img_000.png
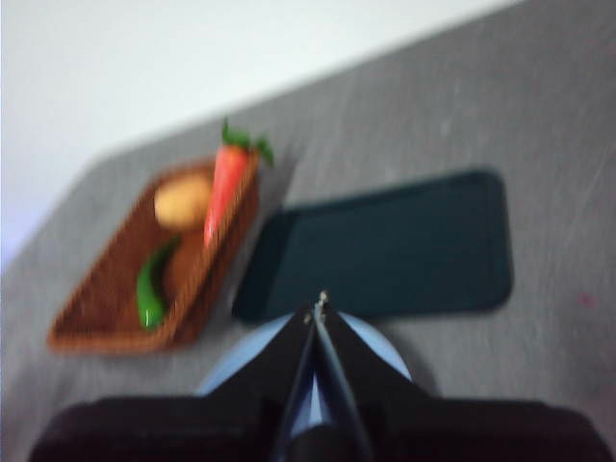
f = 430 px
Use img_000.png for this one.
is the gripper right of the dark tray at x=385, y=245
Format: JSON {"result": false}
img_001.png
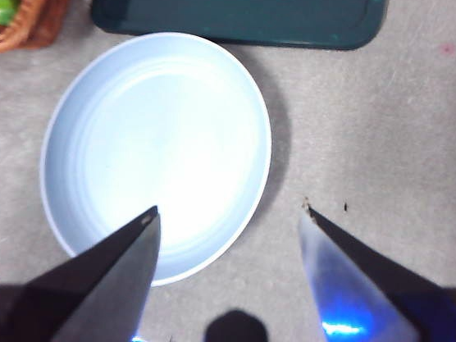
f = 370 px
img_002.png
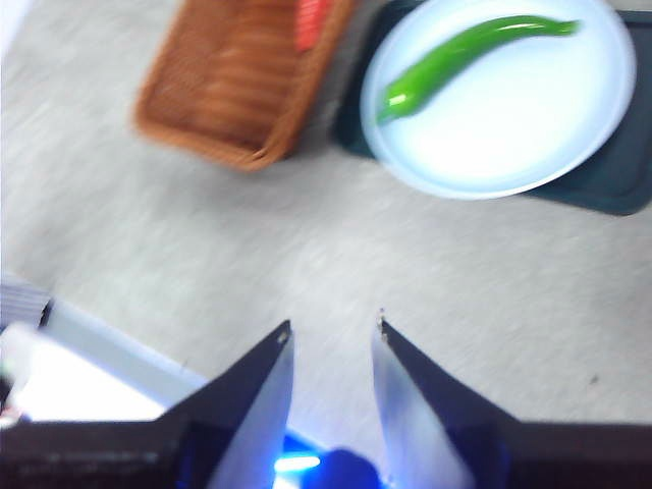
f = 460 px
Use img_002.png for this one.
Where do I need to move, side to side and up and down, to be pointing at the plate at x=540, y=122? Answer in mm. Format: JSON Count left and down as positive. {"left_mm": -163, "down_mm": -29}
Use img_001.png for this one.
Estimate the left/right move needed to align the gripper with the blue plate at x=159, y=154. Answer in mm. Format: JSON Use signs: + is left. {"left_mm": 59}
